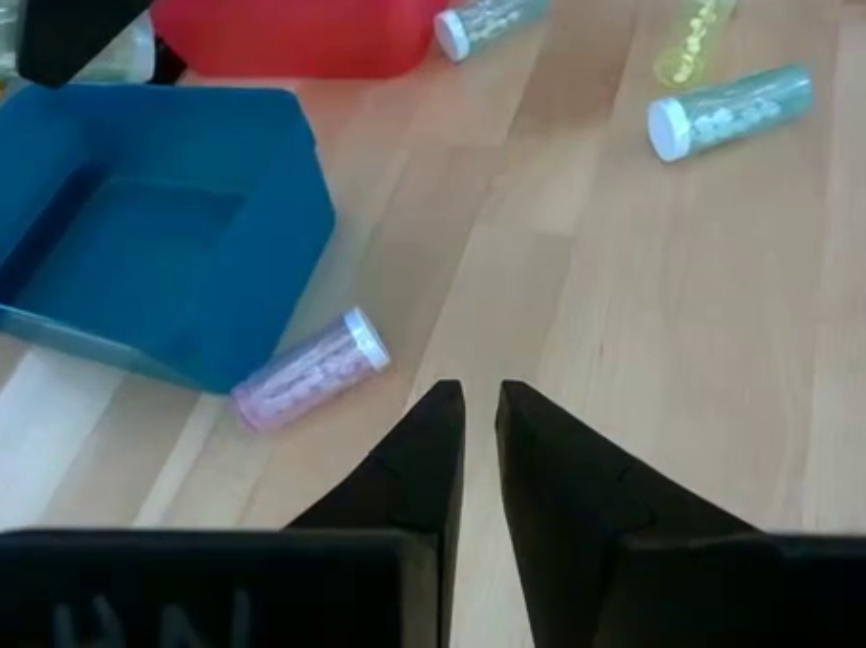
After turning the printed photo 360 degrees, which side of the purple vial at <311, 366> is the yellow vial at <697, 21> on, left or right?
Right.

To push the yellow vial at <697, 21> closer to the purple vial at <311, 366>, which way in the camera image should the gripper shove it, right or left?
Left.

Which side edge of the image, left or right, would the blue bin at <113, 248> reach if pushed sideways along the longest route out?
Right.

